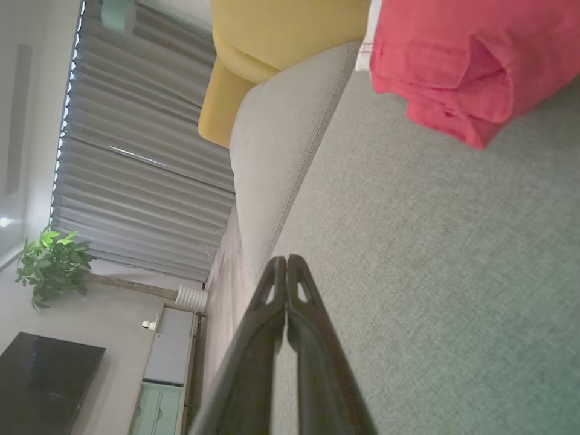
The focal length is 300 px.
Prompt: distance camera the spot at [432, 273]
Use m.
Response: 0.16 m.

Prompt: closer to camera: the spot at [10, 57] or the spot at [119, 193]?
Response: The spot at [10, 57].

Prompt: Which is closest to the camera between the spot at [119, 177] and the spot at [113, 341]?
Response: The spot at [113, 341].

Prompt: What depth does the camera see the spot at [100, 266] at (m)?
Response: 3.73 m.

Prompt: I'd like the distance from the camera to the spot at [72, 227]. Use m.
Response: 3.60 m.

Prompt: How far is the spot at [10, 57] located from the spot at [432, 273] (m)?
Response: 3.75 m.

